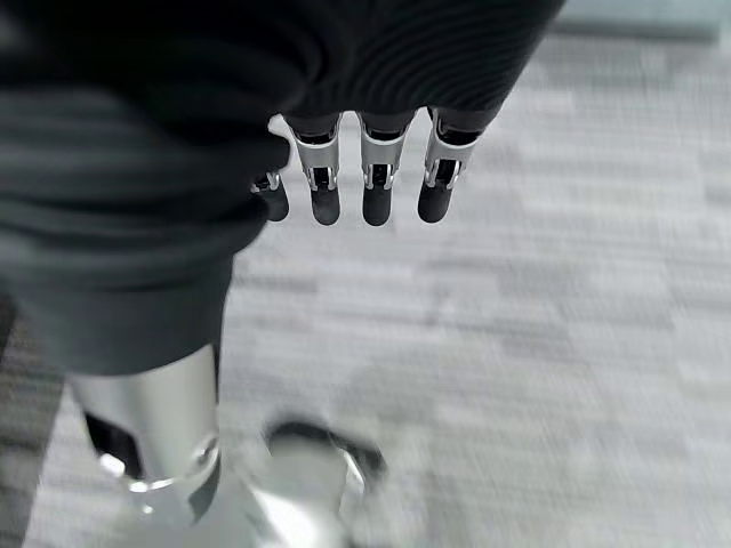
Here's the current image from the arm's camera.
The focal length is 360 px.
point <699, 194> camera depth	0.581 m
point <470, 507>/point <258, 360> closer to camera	Point <470, 507>
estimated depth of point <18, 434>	0.619 m
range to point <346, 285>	0.611 m
